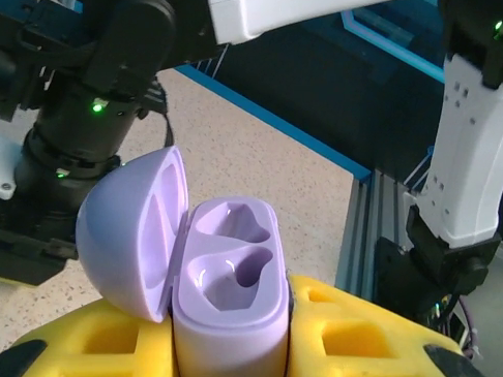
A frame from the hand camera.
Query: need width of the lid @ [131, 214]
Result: 2.0 centimetres
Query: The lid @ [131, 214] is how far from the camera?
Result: 6.5 centimetres
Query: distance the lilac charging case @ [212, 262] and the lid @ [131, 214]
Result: 2.0 centimetres
